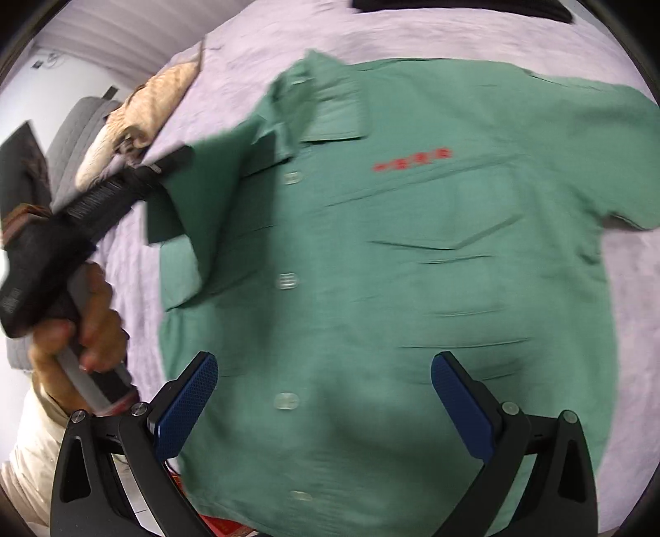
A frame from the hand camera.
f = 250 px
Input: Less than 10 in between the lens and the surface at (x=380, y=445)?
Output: Yes
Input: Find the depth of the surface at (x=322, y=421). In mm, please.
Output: ~182 mm
